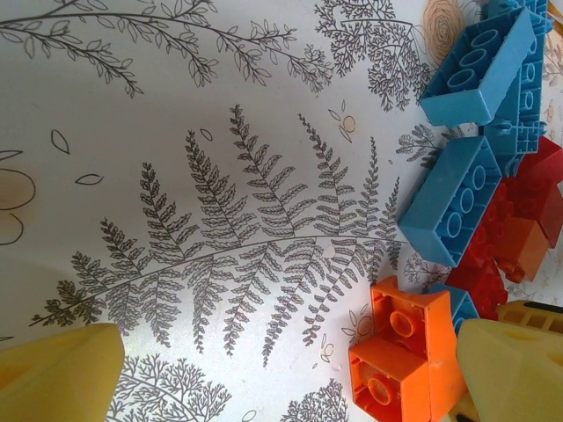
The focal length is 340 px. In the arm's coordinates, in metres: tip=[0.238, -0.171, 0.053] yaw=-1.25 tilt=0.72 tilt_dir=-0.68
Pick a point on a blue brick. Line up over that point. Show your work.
Blue brick: pixel (441, 207)
Going straight down, the gripper lands at: (224, 297)
Offset right in the picture ~ 0.102 m
Offset up in the picture ~ 0.028 m
Picture right, in the arm's axes = (cos(yaw), sin(yaw)) = (cos(-1.25), sin(-1.25)) = (0.315, -0.949)
Picture up, in the arm's axes = (-sin(yaw), cos(yaw)) = (0.949, 0.315)
Move = offset right * picture right + offset up * picture up = 0.102 * (0.315, -0.949) + 0.028 * (0.949, 0.315) = (0.059, -0.088) m
Target = tip + move = (0.238, -0.171) + (0.059, -0.088) = (0.297, -0.259) m
Length of the move = sqrt(0.059**2 + (-0.088)**2) = 0.106 m
Lined up before moving (within 0.02 m)? 0.106 >= 0.02, so no
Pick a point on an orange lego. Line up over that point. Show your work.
Orange lego: pixel (521, 250)
Going straight down, the gripper lands at: (224, 297)
Offset right in the picture ~ 0.173 m
Offset up in the picture ~ 0.000 m
Picture right, in the arm's axes = (cos(yaw), sin(yaw)) = (cos(-1.25), sin(-1.25)) = (0.315, -0.949)
Picture up, in the arm's axes = (-sin(yaw), cos(yaw)) = (0.949, 0.315)
Move = offset right * picture right + offset up * picture up = 0.173 * (0.315, -0.949) + 0.000 * (0.949, 0.315) = (0.054, -0.164) m
Target = tip + move = (0.238, -0.171) + (0.054, -0.164) = (0.292, -0.335) m
Length of the move = sqrt(0.054**2 + (-0.164)**2) = 0.173 m
Lined up before moving (within 0.02 m)? 0.173 >= 0.02, so no
